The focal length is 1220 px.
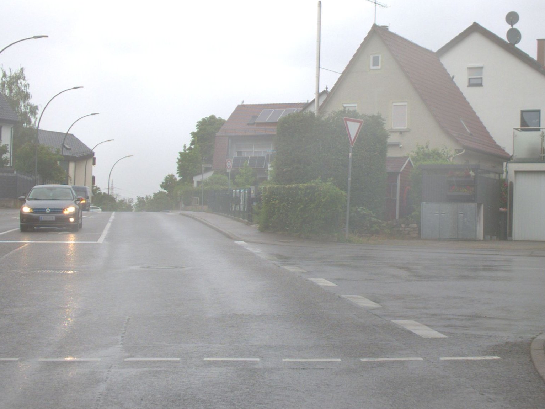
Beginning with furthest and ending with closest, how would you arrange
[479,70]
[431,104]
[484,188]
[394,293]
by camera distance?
[479,70]
[431,104]
[484,188]
[394,293]

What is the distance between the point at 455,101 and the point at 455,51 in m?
9.46

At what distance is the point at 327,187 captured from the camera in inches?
1271

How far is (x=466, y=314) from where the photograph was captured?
14.8m

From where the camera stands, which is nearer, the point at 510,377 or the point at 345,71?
the point at 510,377

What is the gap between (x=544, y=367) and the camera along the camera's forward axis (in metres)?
10.2

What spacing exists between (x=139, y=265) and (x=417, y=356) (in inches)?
467

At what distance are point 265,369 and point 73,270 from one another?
1143 cm

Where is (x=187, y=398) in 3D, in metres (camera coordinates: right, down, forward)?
(-0.61, 1.38, 8.76)

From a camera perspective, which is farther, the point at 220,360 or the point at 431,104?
the point at 431,104

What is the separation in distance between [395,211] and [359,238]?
7401 mm

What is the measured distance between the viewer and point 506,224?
3844 centimetres

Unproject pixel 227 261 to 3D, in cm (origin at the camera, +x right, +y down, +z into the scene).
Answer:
(-88, 112, 2407)

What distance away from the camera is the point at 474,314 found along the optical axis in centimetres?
1473

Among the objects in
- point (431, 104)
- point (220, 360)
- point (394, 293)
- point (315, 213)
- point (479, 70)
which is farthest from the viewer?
point (479, 70)

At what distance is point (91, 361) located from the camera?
415 inches

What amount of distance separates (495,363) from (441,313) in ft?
13.0

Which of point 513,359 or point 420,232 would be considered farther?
point 420,232

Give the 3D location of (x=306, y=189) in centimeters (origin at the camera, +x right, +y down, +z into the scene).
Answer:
(92, -40, 3293)

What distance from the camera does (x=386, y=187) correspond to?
37416mm

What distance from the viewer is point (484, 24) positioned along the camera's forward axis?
7205 cm

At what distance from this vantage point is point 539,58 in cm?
7052

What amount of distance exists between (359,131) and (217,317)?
1793cm
